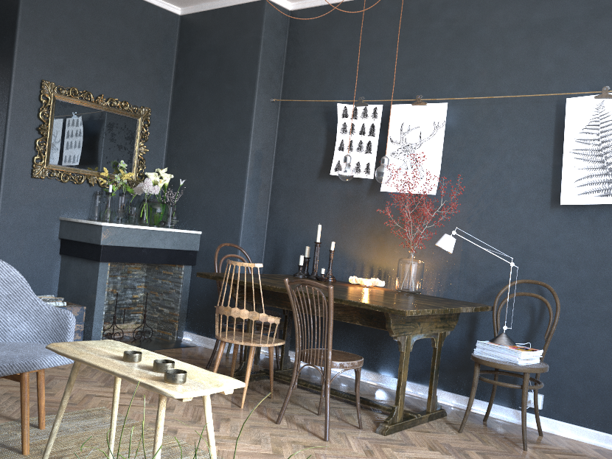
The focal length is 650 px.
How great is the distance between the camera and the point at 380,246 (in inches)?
193

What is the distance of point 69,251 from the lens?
5273mm

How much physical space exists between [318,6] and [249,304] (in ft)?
8.62

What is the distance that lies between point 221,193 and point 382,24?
1.90 m

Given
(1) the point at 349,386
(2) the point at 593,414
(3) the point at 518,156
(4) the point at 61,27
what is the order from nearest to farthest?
1. (2) the point at 593,414
2. (3) the point at 518,156
3. (1) the point at 349,386
4. (4) the point at 61,27

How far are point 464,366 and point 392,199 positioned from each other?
1314 millimetres

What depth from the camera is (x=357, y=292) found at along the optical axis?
4.11m

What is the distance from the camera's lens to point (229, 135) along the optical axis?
5.59m

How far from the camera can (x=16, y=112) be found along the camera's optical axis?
5.01m

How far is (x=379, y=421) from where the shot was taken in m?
3.85

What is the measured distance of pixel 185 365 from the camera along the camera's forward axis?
2326 mm

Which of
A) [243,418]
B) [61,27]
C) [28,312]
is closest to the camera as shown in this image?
[28,312]

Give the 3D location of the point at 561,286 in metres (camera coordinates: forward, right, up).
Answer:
(4.05, 1.59, -0.36)

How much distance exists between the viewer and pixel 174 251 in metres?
5.55

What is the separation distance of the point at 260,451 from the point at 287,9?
3.87 m

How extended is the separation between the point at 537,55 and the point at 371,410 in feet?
8.27

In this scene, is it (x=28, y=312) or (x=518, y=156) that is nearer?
(x=28, y=312)

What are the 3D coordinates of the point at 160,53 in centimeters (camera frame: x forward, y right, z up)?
(599, -133, 161)

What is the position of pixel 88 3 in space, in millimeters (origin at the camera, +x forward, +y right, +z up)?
(5396, -1787, 1856)

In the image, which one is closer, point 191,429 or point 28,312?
point 28,312

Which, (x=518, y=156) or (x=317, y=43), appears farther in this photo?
(x=317, y=43)

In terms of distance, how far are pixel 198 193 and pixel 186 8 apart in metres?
1.73

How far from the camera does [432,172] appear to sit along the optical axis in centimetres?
457
